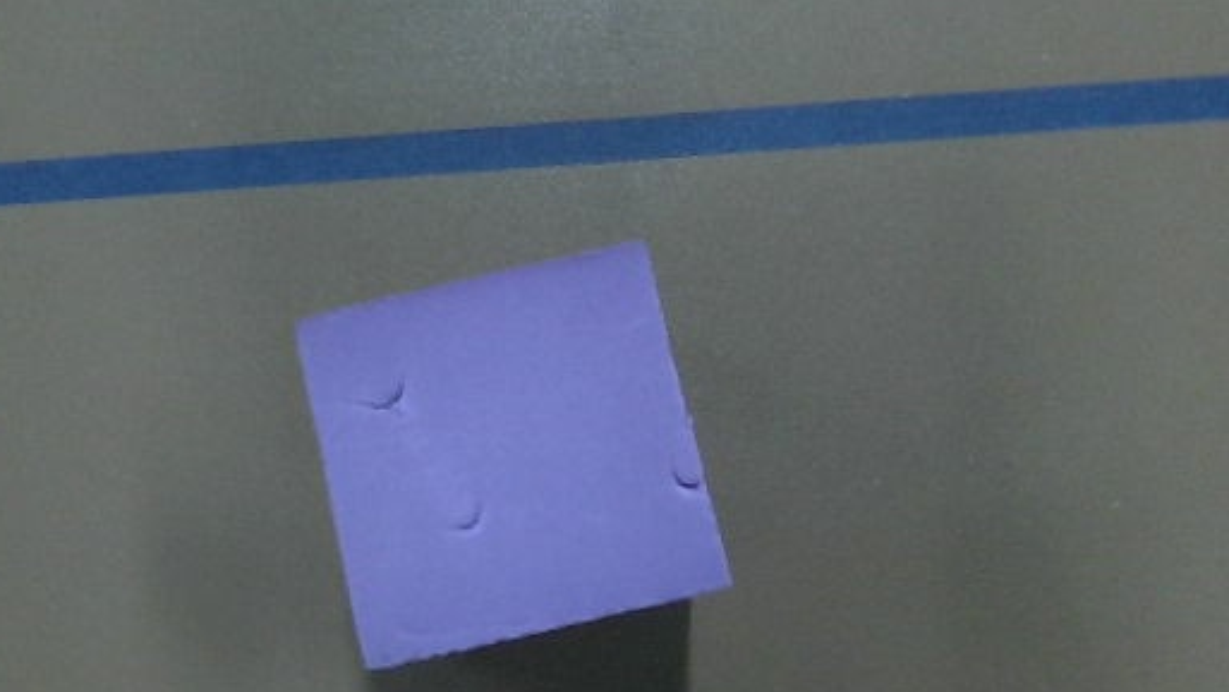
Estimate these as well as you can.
distance camera to the purple block seen at <513, 470>:
18.2 cm
the purple block seen at <513, 470> est. width:
6.0 cm
